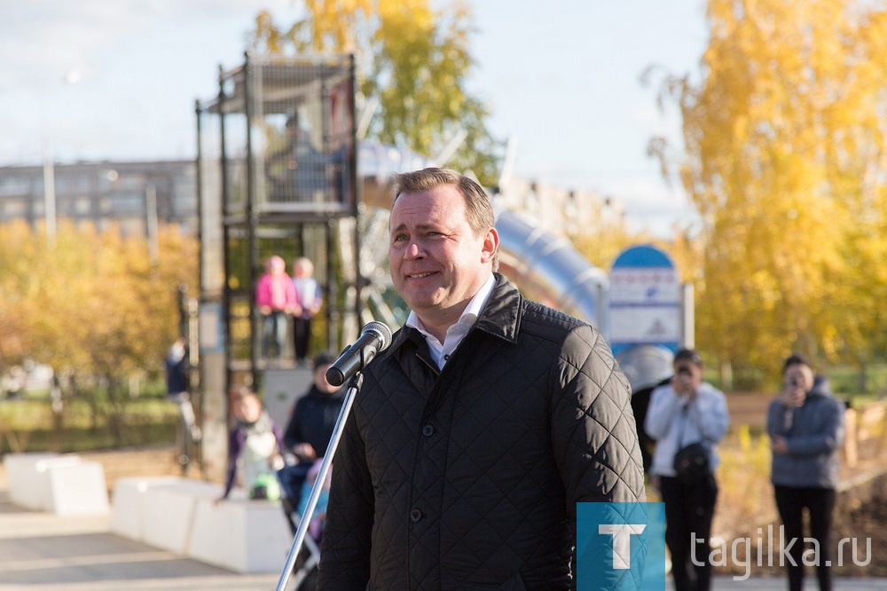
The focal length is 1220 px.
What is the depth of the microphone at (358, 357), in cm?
326.4
